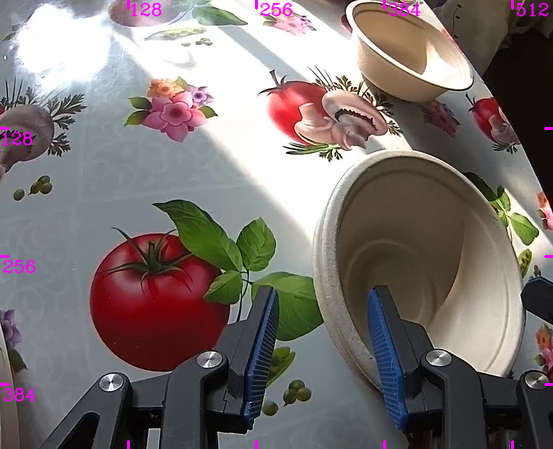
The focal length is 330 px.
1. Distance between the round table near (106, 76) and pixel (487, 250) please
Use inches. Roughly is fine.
11 in
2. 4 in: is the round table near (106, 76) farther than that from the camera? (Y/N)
Y
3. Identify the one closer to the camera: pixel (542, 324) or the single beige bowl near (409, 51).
pixel (542, 324)
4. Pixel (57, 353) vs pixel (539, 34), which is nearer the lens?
pixel (57, 353)
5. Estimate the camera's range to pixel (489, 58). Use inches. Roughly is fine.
18 in
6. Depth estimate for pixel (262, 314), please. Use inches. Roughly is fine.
4 in
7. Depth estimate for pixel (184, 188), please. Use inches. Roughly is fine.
7 in
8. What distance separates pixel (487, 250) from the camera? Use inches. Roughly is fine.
6 in
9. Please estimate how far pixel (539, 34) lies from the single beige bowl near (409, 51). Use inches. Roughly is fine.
32 in
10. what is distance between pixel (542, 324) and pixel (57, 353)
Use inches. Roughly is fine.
14 in
